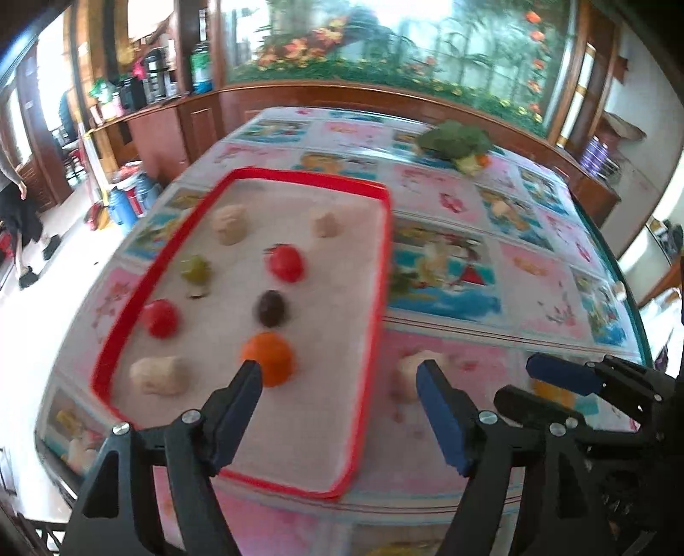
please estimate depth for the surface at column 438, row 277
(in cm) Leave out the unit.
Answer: 23.9
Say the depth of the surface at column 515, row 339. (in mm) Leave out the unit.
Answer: 204
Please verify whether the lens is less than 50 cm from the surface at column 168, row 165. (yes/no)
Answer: no
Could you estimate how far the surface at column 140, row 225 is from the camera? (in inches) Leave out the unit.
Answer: 9.7
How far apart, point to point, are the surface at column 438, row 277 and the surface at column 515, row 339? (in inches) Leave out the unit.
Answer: 3.9
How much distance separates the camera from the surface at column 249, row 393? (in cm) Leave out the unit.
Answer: 9.4
